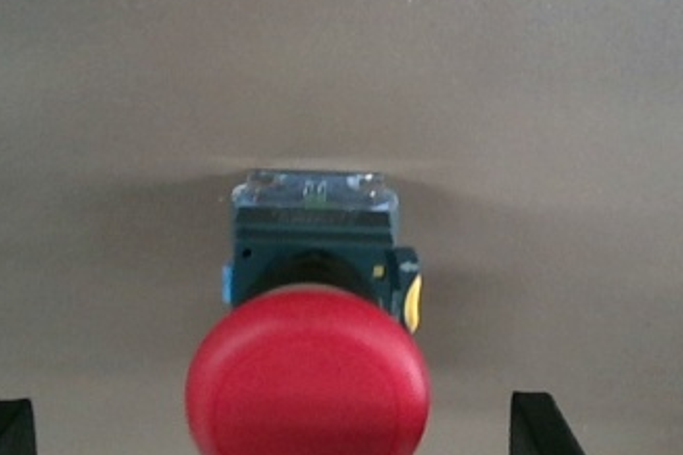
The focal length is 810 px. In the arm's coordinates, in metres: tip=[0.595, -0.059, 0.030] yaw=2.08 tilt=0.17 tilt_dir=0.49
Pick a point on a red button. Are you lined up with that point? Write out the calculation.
Red button: pixel (306, 397)
Where the gripper would land: (287, 315)
Offset right in the image ~ 0.008 m
Offset up in the image ~ 0.027 m, ignoring height (the point only appears below the landing spot because of the viewpoint)
Image right, in the arm's axes = (cos(yaw), sin(yaw)) = (cos(2.08), sin(2.08)) = (-0.487, 0.873)
Image up, in the arm's axes = (-sin(yaw), cos(yaw)) = (-0.873, -0.487)
Move = offset right * image right + offset up * image up = 0.008 * (-0.487, 0.873) + 0.027 * (-0.873, -0.487) = (-0.027, -0.006) m
Goal = tip + move = (0.595, -0.059) + (-0.027, -0.006) = (0.568, -0.065) m
Distance to move = sqrt((-0.027)**2 + (-0.006)**2) = 0.028 m
Lined up (within 0.02 m)? 0.028 >= 0.02, so no
